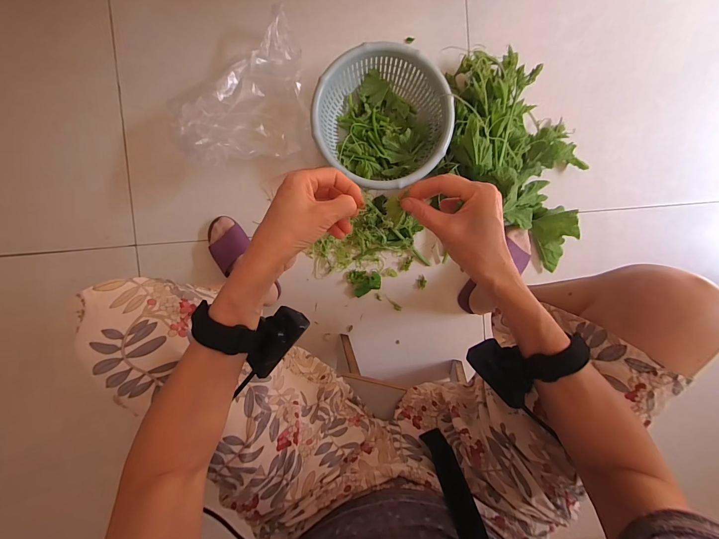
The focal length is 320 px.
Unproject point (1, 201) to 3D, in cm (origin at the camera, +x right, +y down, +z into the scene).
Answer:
(-120.5, -23.0, 108.8)

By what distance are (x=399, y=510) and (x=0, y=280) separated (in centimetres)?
167.8

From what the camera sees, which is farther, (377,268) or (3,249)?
(3,249)

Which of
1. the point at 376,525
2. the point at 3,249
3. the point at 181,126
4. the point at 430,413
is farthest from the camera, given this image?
the point at 3,249

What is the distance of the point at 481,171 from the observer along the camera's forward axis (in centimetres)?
67.2

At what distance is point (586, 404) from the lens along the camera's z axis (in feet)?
0.963

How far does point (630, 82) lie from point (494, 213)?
83.2 cm

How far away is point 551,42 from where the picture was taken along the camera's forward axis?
761 mm

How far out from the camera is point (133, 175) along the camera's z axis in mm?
766

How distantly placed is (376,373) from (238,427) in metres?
0.472

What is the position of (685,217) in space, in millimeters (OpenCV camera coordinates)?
(779, -125, 770)

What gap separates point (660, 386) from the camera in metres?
0.305

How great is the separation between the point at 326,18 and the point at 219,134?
0.411m

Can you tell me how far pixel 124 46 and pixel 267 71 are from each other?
37.7cm

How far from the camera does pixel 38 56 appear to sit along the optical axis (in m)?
0.920

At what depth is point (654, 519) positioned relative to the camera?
0.232 m

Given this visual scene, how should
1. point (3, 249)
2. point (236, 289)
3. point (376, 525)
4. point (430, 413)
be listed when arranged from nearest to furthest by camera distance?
point (236, 289) → point (376, 525) → point (430, 413) → point (3, 249)

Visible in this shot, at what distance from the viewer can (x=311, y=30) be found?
2.512 ft

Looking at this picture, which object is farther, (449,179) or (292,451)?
(292,451)

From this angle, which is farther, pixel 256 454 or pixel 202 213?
pixel 202 213

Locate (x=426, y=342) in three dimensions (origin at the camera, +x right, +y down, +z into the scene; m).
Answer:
(0.163, 0.177, 0.781)

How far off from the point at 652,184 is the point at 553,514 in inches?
32.13

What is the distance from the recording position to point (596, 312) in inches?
14.56
